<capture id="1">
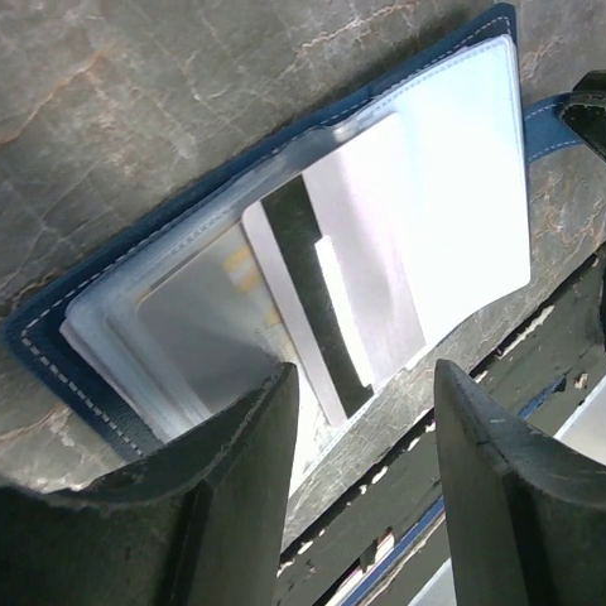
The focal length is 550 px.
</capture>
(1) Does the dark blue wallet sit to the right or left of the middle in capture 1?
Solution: Left
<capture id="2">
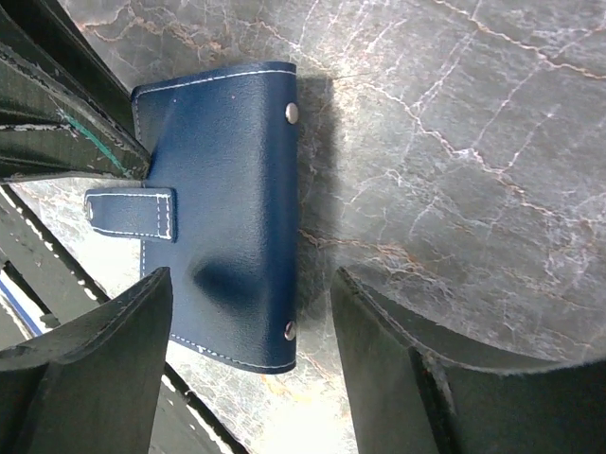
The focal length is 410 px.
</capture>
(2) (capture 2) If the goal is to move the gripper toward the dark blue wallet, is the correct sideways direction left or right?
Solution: Left
